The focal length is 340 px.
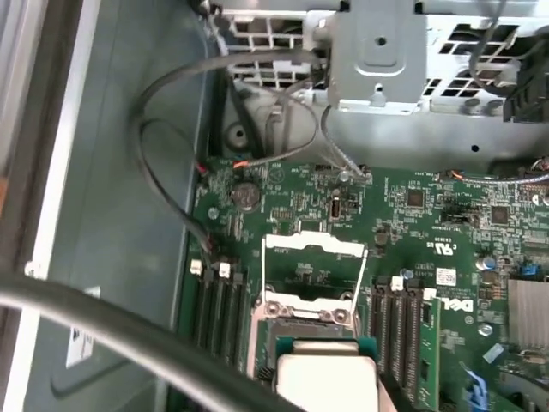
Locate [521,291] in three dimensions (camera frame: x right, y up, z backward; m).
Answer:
(0.160, -0.053, -0.218)

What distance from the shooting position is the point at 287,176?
0.255m

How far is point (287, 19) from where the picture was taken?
200 millimetres

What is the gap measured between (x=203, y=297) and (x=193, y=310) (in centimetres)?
1.2

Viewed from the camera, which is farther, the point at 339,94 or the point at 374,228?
the point at 374,228

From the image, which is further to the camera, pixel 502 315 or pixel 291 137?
pixel 291 137

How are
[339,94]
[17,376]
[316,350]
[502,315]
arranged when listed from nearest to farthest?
[17,376], [316,350], [339,94], [502,315]

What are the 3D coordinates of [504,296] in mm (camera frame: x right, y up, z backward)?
(157, -59, -229)

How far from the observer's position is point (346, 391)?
5.58 inches

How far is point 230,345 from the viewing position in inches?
9.31

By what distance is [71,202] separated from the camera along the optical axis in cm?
12.7

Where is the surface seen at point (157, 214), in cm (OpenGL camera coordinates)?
(-7.1, -0.2, -20.4)

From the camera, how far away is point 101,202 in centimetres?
14.6

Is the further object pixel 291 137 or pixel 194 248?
pixel 291 137

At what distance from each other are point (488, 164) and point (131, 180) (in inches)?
9.96

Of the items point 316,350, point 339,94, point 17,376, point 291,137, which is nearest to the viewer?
point 17,376

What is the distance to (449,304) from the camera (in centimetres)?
23.1

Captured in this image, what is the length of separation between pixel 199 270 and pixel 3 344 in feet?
0.444

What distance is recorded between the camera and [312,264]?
24.3 centimetres

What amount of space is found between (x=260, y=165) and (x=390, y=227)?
0.349 feet

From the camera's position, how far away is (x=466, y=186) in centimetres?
24.3

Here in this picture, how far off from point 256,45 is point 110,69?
108mm

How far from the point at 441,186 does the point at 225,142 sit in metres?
0.170
